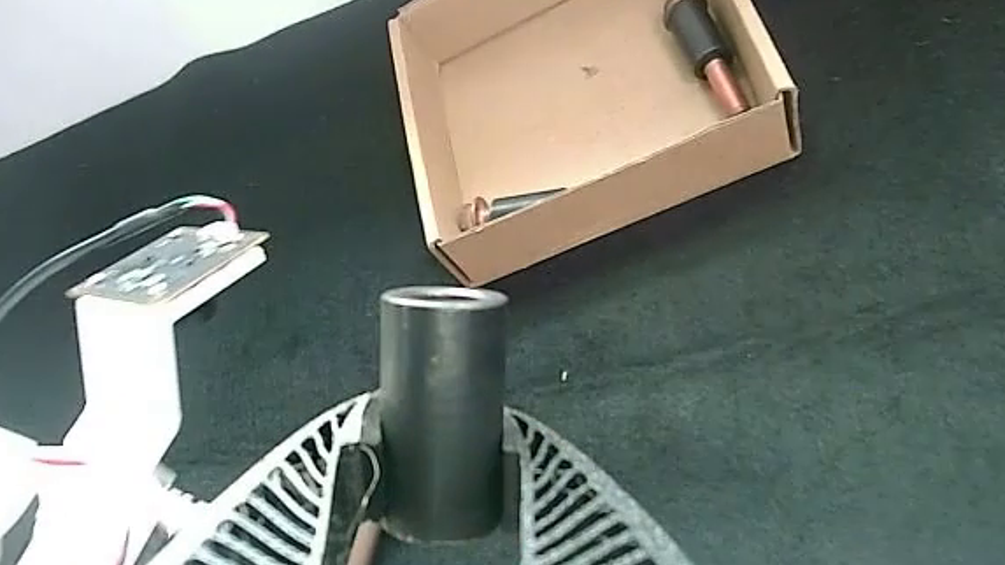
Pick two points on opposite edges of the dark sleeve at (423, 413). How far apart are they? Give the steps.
Actual size: about 1.9 cm
Edges: (380, 412), (501, 416)
Size in pixels = sqrt((501 - 380)^2 + (416 - 412)^2) = 121 px
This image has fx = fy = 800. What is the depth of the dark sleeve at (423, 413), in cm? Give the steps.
Depth = focal length * actual size / size in pixels = 800 * 1.9 / 121 = 12.6 cm
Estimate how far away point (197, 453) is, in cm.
40.0
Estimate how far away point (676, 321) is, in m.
0.32
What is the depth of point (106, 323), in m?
0.22
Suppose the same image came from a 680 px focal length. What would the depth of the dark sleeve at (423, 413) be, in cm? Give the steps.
Depth = focal length * actual size / size in pixels = 680 * 1.9 / 121 = 10.7 cm
